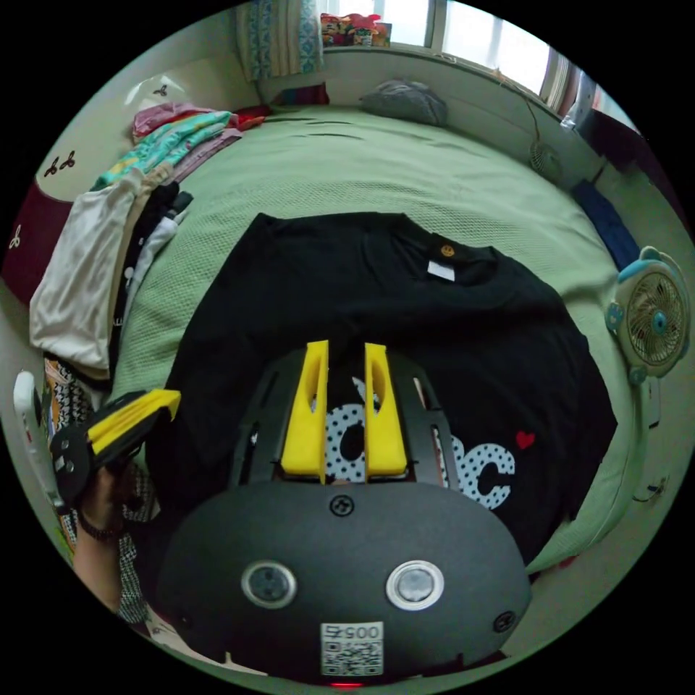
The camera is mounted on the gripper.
The lettering at [471, 474] — depth?
Options: 78 mm | 234 mm | 162 mm | 112 mm
162 mm
The black t-shirt at [362, 289] — depth?
Options: 208 mm | 108 mm
208 mm
The surface at [478, 497] — depth?
Options: 101 mm | 151 mm | 227 mm
151 mm
The surface at [420, 214] — depth?
Options: 260 mm | 559 mm
260 mm
